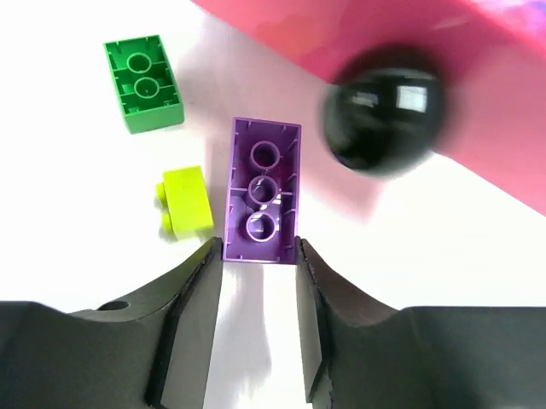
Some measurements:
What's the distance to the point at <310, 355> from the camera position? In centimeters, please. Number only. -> 9.0
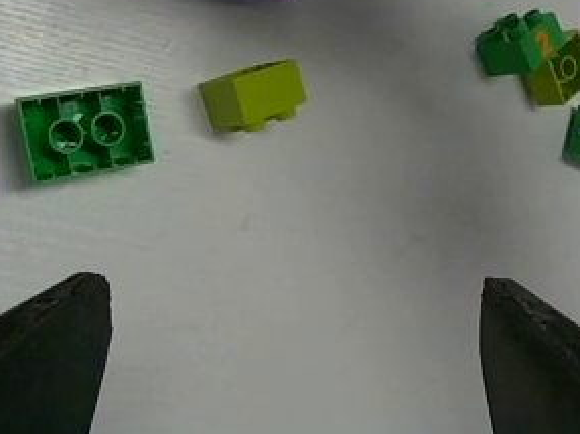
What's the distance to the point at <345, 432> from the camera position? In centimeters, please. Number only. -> 39.9
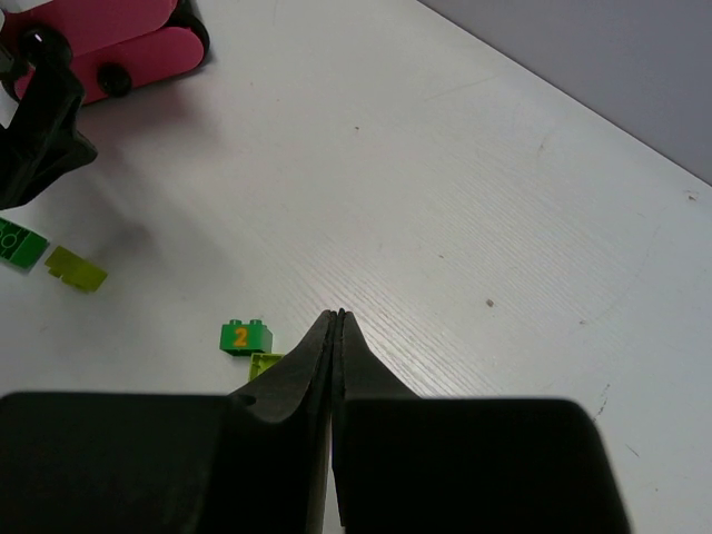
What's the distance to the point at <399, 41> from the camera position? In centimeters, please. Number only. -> 45.8
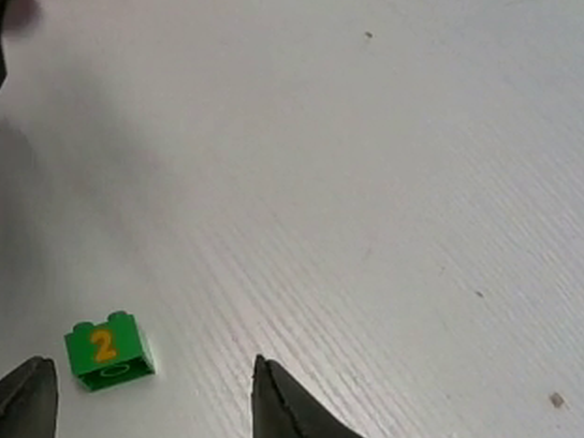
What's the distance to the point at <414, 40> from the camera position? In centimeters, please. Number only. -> 41.0
